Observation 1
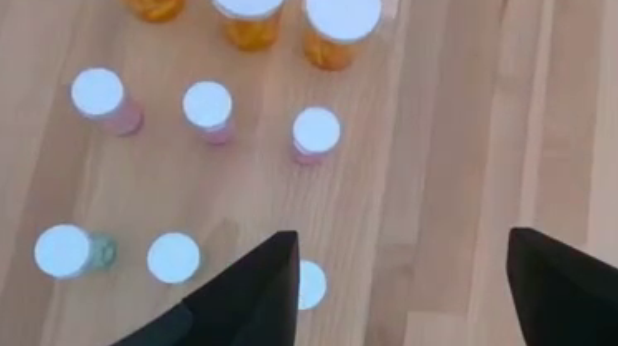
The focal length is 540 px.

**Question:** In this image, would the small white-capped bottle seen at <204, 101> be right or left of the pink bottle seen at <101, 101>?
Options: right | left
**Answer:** right

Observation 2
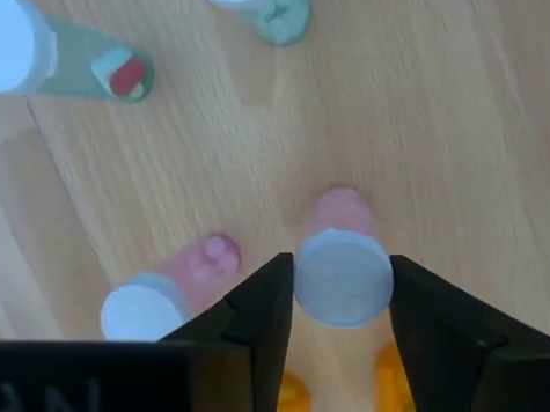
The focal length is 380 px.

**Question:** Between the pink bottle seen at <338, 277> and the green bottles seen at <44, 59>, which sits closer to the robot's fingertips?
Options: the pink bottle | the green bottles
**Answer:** the pink bottle

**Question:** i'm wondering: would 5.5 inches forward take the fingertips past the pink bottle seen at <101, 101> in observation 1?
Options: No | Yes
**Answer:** No

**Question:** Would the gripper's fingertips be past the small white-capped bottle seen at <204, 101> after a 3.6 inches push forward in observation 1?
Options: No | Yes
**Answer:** No

